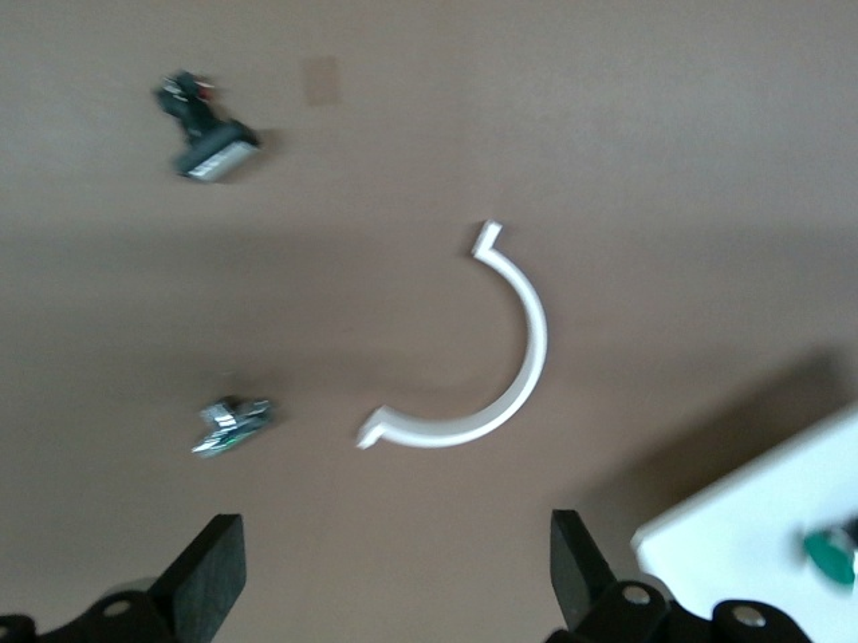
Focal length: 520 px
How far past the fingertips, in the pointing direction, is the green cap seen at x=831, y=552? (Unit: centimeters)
18.7 cm.

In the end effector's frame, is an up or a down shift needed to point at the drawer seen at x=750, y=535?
Down.

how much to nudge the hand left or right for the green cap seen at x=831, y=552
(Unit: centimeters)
Right 28.8 cm.

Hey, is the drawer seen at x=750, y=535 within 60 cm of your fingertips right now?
Yes.

